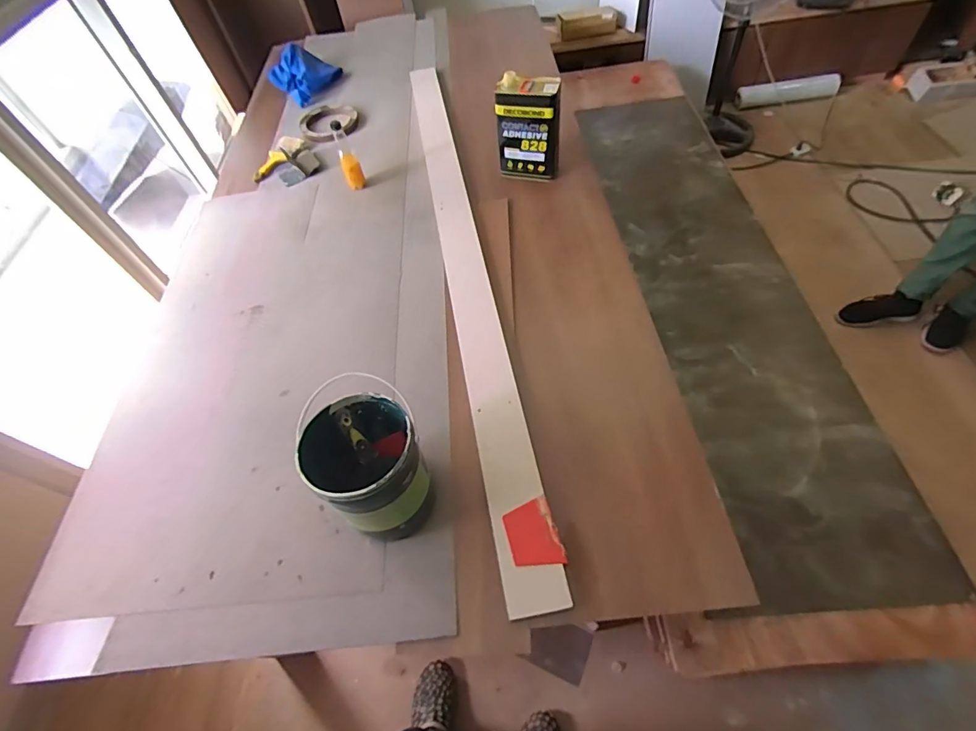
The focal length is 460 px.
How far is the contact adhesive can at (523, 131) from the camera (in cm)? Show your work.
Opposite edges: (528, 76), (524, 177)
True size ~ 28.1 cm
Apparent size = sqrt((528 - 524)**2 + (177 - 76)**2) = 101 px
Distance from the camera = focal length * true size / apparent size = 460 * 28.1 / 101 = 128.0 cm
